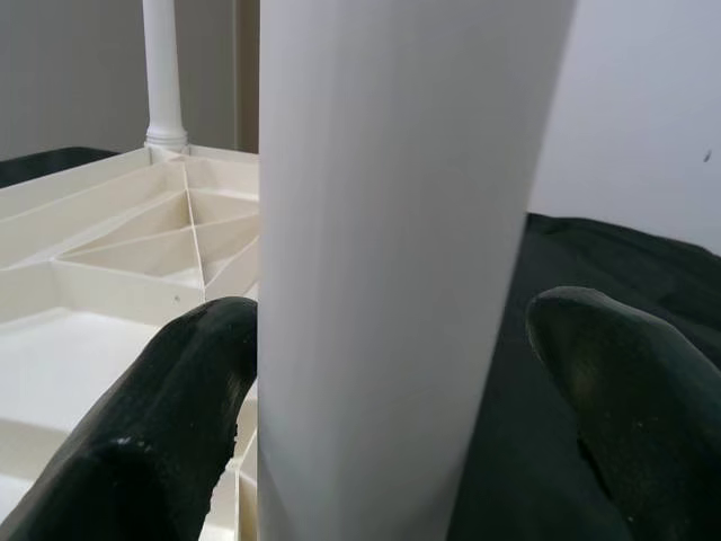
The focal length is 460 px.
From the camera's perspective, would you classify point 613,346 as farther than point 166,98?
No

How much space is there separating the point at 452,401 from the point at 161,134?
0.596 metres

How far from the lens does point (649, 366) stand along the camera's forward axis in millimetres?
66

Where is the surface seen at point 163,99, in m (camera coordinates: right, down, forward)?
(-0.241, -0.201, 0.565)

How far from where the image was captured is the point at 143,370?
0.065 metres

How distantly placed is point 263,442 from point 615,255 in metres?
0.536

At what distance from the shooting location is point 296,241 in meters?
0.061

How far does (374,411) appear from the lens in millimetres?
65

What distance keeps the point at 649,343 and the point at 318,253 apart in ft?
0.168

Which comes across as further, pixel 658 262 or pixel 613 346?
pixel 658 262

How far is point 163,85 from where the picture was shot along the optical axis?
0.560 meters

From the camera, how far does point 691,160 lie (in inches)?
20.29

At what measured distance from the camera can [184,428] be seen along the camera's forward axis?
0.061 metres

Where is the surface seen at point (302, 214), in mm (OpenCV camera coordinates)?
(-7, -6, 60)

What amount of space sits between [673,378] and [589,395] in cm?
1.6

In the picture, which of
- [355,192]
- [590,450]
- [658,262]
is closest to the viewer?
[355,192]

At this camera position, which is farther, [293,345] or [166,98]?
[166,98]

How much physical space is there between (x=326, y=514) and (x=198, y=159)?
0.539 metres

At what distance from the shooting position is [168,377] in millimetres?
64

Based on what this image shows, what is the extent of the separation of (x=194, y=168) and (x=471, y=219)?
1.758 feet

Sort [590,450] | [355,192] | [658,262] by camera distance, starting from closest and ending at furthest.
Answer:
[355,192] < [590,450] < [658,262]

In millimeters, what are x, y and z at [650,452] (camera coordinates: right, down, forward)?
(40, 26, 63)

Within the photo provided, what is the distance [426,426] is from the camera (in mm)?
68
